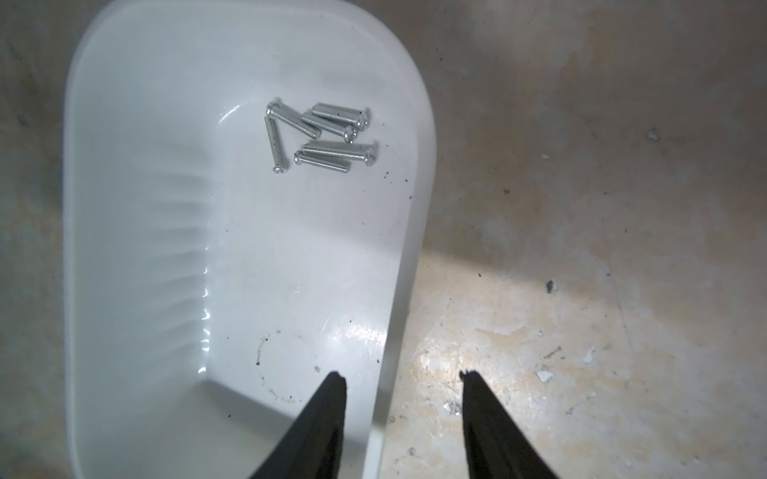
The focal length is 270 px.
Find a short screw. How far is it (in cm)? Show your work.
Location: (344, 130)
Edges: (305, 112), (355, 136)
Span in the image = sqrt((355 - 305)^2 + (136 - 112)^2) = 55 px
True span: about 3.3 cm
Depth = focal length * true span / span in the image = 270 * 3.3 / 55 = 16.2 cm
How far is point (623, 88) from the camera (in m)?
0.12
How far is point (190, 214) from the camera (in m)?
0.17
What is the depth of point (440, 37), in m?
0.14
